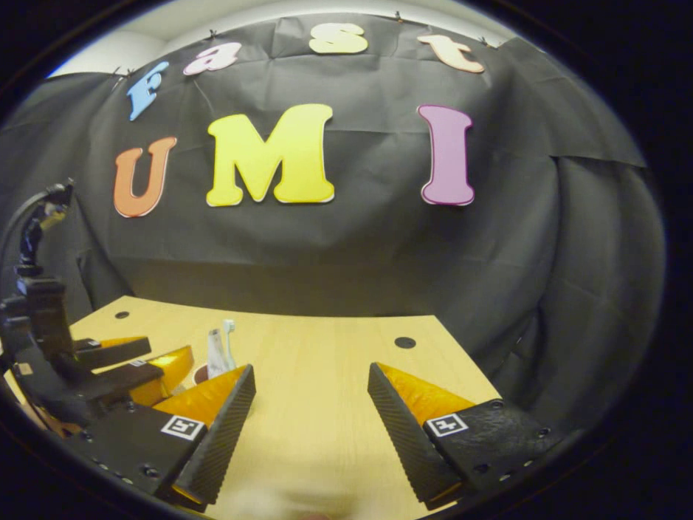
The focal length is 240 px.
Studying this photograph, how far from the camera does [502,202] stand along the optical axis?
0.55 meters

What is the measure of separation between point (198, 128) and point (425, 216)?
72.0 cm

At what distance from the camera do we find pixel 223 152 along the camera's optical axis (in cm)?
53.2

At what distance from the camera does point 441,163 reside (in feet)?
1.69

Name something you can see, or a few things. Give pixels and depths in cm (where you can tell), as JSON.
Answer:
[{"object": "toothpaste", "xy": [215, 352], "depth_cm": 27.0}, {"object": "cable", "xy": [6, 236]}]

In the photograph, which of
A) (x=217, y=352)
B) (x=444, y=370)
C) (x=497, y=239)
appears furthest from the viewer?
(x=497, y=239)

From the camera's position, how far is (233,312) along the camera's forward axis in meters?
0.62

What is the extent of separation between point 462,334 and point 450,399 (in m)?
0.67

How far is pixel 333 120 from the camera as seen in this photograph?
51.5 centimetres

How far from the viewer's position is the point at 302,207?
0.56m

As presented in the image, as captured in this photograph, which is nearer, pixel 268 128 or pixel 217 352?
pixel 217 352

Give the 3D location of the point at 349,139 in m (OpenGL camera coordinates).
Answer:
(0.018, 0.336, -0.521)

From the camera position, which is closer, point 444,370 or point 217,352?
point 217,352

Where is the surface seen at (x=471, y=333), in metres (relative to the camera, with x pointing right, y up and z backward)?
(0.407, -0.254, -0.651)

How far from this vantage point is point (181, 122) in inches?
20.27

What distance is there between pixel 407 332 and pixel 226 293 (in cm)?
51.0

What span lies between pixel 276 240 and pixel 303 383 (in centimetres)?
38.1

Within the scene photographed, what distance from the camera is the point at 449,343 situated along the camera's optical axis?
0.50 metres
